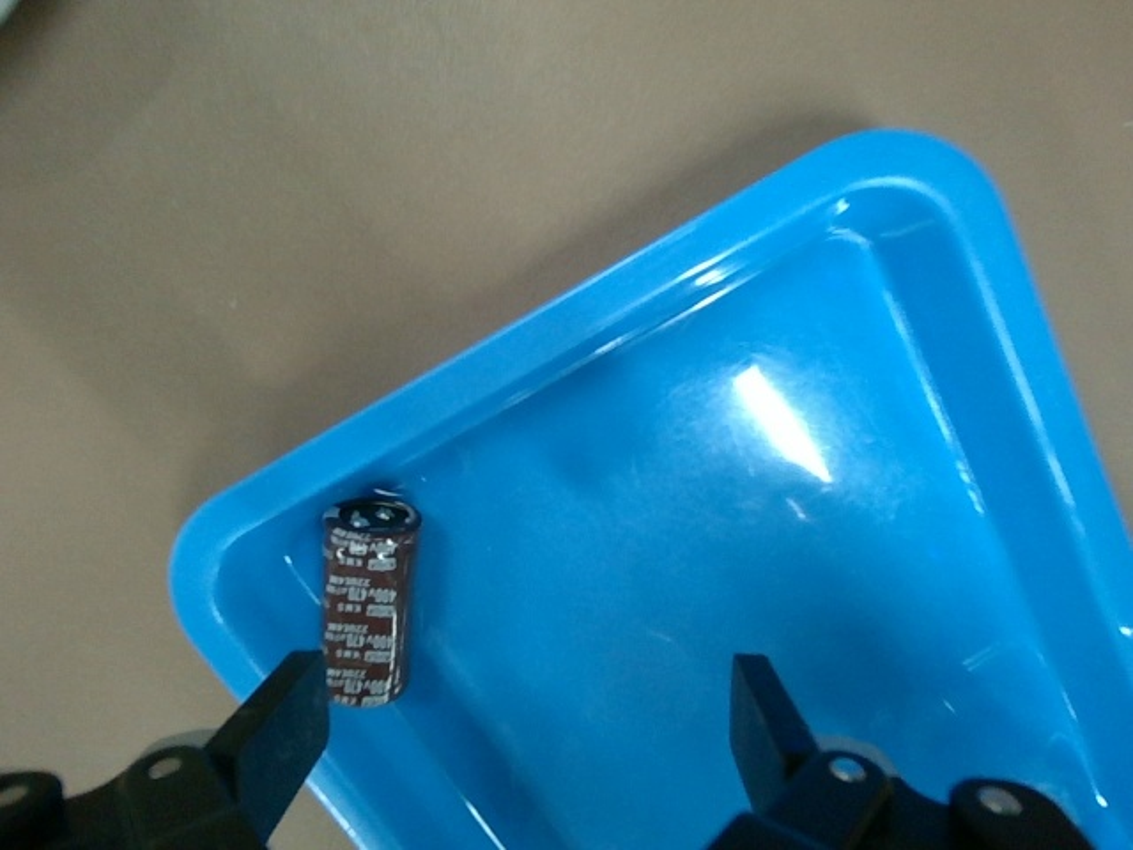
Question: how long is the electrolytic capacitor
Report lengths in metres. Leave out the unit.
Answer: 0.07

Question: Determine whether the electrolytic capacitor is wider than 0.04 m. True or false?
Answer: False

